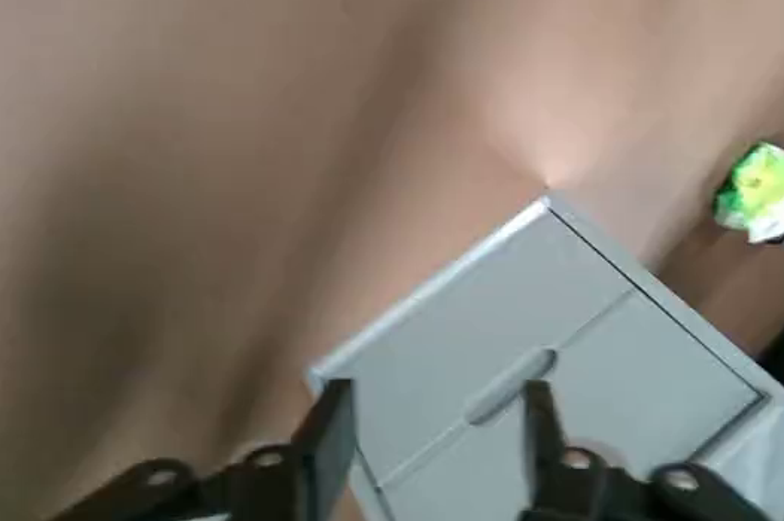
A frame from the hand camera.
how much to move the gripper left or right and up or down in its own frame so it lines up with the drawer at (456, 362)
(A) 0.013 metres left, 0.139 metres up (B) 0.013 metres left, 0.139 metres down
(B)
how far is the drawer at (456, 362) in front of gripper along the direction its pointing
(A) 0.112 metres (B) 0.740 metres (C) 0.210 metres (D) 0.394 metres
(D)
